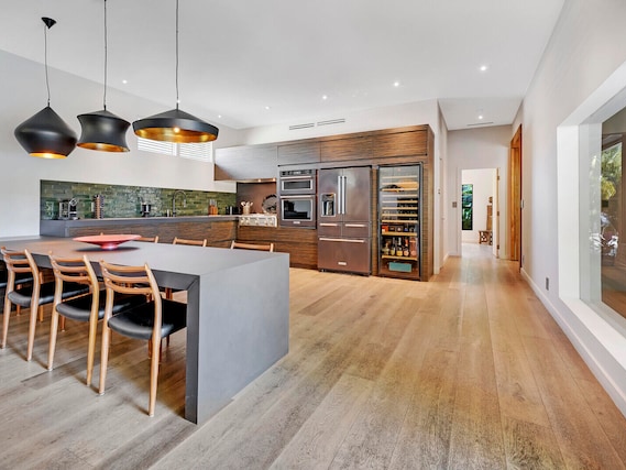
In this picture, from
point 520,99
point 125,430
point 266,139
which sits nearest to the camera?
point 125,430

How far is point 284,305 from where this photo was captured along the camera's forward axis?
98.9 inches

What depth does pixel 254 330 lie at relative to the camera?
2178 millimetres

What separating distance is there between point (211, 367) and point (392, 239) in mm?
4381

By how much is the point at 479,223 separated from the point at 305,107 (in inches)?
327

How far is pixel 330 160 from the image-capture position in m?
5.96

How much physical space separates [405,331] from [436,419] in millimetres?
1338

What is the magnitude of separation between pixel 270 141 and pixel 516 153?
16.8ft

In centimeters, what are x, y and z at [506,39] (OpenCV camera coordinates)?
(213, -217, 386)

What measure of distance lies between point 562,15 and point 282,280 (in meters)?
3.62

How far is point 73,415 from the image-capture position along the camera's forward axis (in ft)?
5.78

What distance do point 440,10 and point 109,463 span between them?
4165 mm

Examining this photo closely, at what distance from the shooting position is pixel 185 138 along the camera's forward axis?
307 cm

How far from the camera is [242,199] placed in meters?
7.65

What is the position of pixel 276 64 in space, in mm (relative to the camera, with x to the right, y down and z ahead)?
(-477, -2209, 4393)

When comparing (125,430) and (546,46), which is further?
(546,46)

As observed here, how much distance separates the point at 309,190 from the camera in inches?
243

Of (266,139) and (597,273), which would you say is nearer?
(597,273)

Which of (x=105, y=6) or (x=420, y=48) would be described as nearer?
(x=105, y=6)

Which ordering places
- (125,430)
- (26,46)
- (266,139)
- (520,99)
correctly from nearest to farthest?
(125,430)
(26,46)
(520,99)
(266,139)

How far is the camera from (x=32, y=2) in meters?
2.98

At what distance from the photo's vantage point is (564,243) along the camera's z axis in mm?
3412

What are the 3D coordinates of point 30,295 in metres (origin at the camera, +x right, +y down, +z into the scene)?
(-2.12, 0.45, 2.46)
